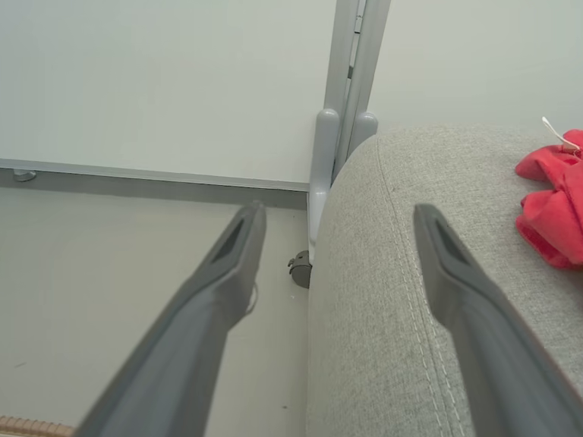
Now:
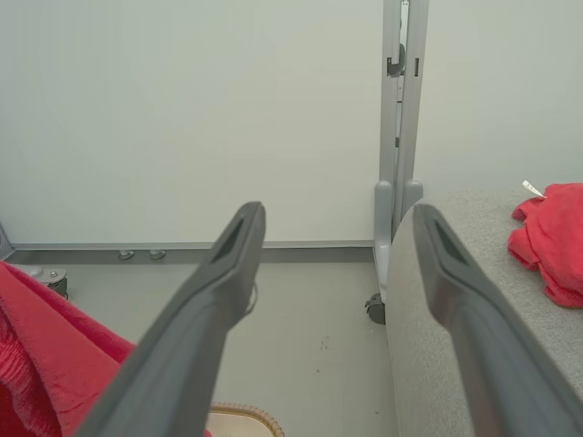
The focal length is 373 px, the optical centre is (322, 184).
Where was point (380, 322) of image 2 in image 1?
[304, 286]
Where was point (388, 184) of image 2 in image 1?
[334, 115]
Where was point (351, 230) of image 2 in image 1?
[278, 168]
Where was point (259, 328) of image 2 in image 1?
[146, 284]
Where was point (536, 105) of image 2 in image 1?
[531, 35]
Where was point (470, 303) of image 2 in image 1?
on the gripper
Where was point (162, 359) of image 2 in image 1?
on the gripper
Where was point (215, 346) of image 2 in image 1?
on the gripper
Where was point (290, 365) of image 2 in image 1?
hidden
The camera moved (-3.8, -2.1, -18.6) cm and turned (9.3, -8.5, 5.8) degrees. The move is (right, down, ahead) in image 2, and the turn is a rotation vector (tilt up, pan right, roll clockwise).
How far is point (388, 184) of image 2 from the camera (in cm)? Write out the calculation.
In image 1: (334, 115)
Lens distortion: small
With the camera's turn undone = (334, 115) rotated by (-9.3, 8.5, -5.8) degrees = (385, 172)
Parallax in y = 172 - 184 = -12 px
Pixels from centre = 172 - 184 = -12 px
Depth = (focal length * move down - pixels from centre * move ahead) / parallax = (373 * (-2.1) - (-12) * (-18.6)) / (-12) = (-783.3 - 223.2) / (-12) = -1006.5 / (-12) = 83.9 cm
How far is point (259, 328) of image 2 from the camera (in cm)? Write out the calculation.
In image 1: (146, 284)
Lens distortion: small
With the camera's turn undone = (146, 284) rotated by (-9.3, 8.5, -5.8) degrees = (215, 360)
Parallax in x = 215 - 259 = -44 px
Pixels from centre = 215 - 322 = -107 px
Depth = (focal length * move right - pixels from centre * move ahead) / parallax = (373 * (-3.8) - (-107) * (-18.6)) / (-44) = (-1417.4 - 1990.2) / (-44) = -3407.6 / (-44) = 77.4 cm
